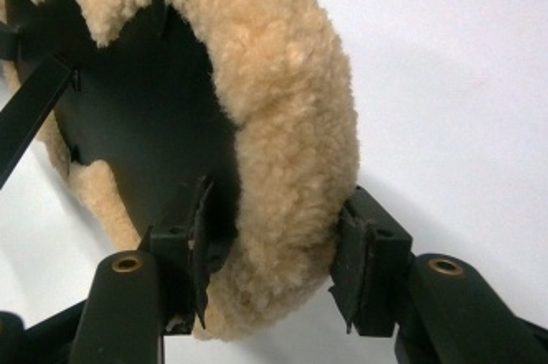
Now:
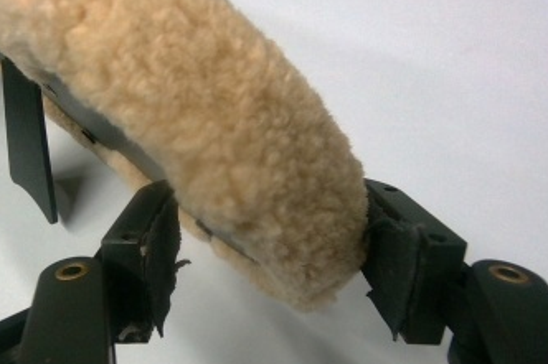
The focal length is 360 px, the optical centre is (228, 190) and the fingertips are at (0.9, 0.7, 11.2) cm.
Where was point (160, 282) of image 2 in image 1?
[200, 276]
